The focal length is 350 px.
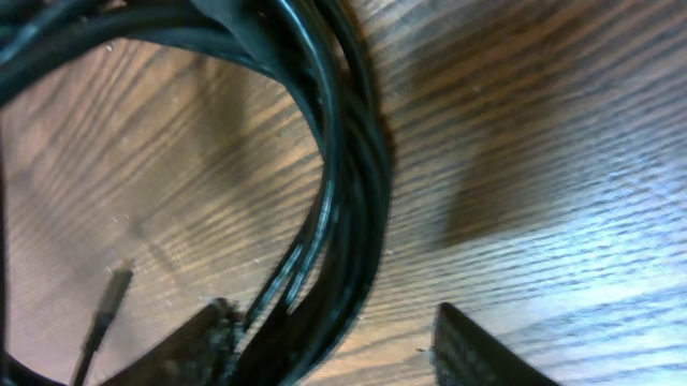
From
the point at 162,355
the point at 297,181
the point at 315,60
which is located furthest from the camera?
the point at 297,181

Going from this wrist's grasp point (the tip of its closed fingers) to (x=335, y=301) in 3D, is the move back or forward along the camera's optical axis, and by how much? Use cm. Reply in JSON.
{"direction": "forward", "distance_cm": 2.3}

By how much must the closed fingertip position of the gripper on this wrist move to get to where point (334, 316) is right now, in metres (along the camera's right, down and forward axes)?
(-0.002, 0.008, 0.025)

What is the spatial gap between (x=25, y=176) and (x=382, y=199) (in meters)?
0.220

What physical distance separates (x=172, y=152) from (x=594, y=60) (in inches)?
5.58

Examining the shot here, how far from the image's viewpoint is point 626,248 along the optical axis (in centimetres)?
9.0

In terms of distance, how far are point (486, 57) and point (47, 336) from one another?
17.73 inches

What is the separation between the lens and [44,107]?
16.3cm

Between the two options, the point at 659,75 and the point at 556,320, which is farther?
the point at 556,320

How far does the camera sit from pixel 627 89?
7.5 cm

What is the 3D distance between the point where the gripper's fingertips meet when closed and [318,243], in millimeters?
25

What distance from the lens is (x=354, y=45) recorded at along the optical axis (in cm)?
9.2

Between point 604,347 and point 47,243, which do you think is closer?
point 604,347

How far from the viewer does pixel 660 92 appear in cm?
7.3

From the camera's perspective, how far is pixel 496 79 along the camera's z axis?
8.4cm

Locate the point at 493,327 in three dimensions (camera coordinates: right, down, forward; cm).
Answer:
(5.3, 4.7, 12.0)

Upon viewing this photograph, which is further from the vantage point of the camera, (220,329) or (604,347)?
(604,347)

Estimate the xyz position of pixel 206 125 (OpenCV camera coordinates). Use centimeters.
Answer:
(-4.9, -2.4, 12.8)

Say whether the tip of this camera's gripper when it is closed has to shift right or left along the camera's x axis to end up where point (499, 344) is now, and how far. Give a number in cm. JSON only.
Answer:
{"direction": "right", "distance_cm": 3.2}

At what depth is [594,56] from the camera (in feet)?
0.244

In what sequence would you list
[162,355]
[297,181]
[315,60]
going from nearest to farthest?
[162,355]
[315,60]
[297,181]

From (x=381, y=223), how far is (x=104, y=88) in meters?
0.124

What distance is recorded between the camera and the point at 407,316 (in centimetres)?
13.4

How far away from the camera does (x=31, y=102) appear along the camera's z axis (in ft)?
0.542

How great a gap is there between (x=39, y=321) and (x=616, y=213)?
447mm

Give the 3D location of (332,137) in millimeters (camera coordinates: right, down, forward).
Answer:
(-2, -15, 96)

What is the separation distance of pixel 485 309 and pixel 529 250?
2.8cm
